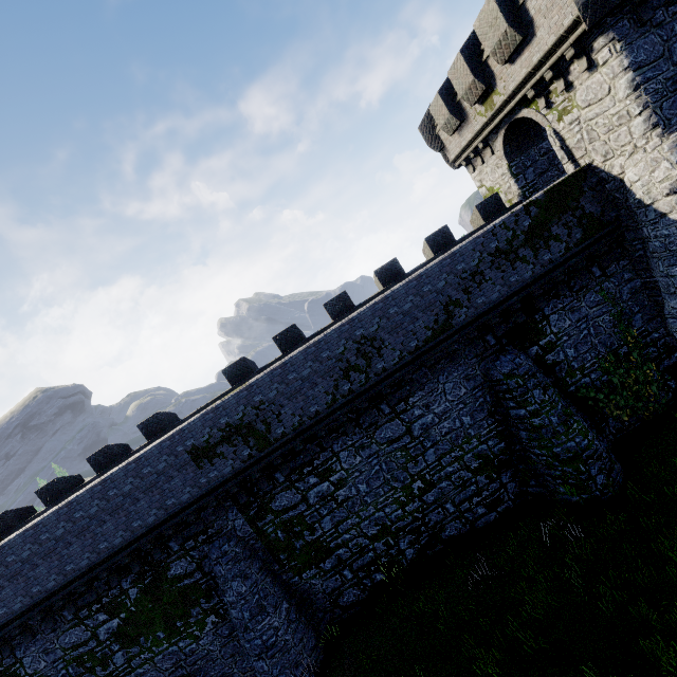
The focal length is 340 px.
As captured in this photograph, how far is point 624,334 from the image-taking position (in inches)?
537

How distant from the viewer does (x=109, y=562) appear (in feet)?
42.4

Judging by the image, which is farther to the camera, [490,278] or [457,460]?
[457,460]

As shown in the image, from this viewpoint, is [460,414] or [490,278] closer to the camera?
[490,278]

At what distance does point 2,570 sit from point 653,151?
26642 mm

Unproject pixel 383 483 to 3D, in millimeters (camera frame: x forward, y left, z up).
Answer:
(13680, -1817, -5878)

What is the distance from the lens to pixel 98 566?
42.4ft

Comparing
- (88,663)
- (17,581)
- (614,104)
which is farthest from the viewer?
(88,663)

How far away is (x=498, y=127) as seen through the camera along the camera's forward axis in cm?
1552

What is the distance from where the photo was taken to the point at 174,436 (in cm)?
1259

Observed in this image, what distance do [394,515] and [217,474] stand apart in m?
7.22

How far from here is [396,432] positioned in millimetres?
13539

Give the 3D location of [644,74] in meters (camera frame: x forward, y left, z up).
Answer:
(9.93, -8.98, 7.74)

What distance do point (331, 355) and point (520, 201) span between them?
1243 centimetres

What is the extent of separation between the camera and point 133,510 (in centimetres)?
1272

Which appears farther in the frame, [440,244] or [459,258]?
[440,244]

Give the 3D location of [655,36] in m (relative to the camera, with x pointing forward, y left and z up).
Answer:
(9.82, -9.19, 8.76)

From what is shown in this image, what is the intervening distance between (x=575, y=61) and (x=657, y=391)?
12733mm

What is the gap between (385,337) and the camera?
12.7 meters

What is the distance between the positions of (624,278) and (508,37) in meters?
9.93

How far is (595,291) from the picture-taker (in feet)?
44.2

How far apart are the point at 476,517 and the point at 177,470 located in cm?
1209

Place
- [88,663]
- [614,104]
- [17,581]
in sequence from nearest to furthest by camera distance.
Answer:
1. [614,104]
2. [17,581]
3. [88,663]
